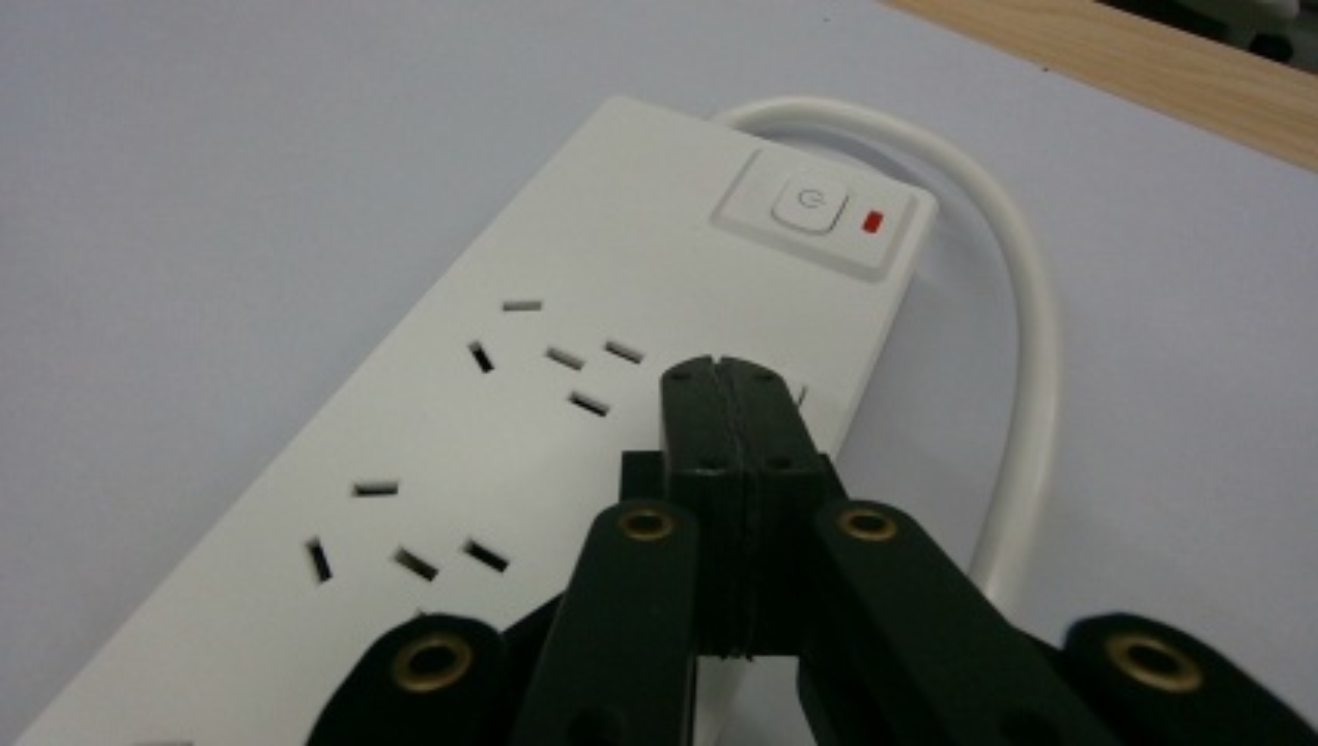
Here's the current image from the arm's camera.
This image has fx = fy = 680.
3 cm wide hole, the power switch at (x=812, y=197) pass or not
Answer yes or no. Yes.
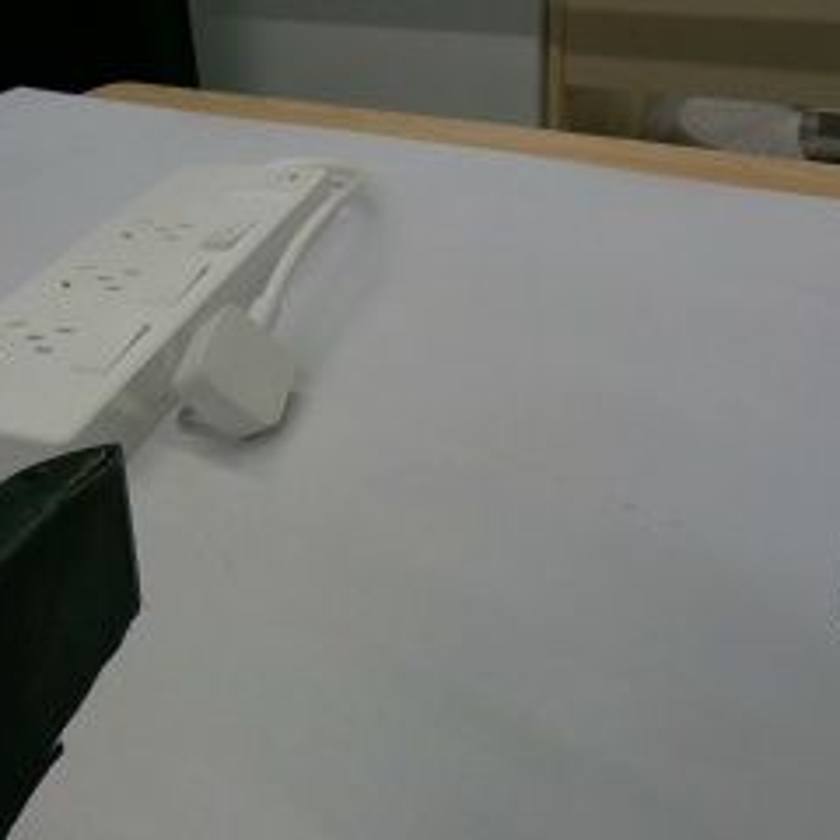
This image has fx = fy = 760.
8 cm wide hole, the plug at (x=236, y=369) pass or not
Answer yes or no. Yes.
